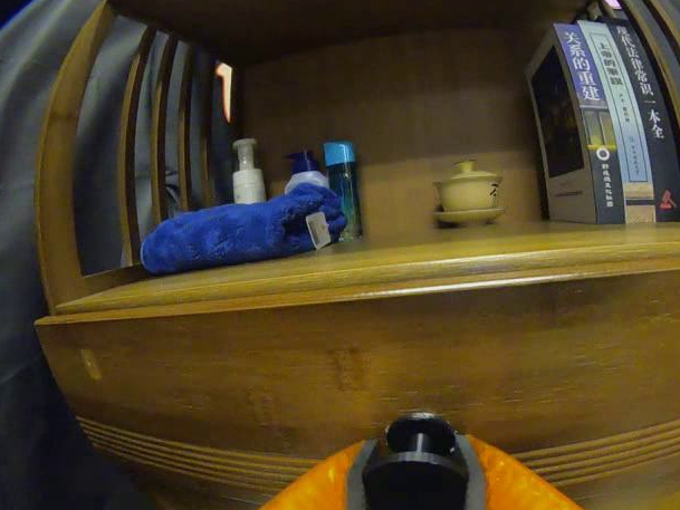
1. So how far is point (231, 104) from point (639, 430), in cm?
Around 64.7 cm, point to point.
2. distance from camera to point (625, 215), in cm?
24.7 cm from the camera.
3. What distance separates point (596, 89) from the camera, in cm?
It's 23.9 cm away.
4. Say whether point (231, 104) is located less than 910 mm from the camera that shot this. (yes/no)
Yes.
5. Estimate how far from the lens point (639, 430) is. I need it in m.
Looks like 0.105 m.
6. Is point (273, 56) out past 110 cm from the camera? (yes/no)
No.
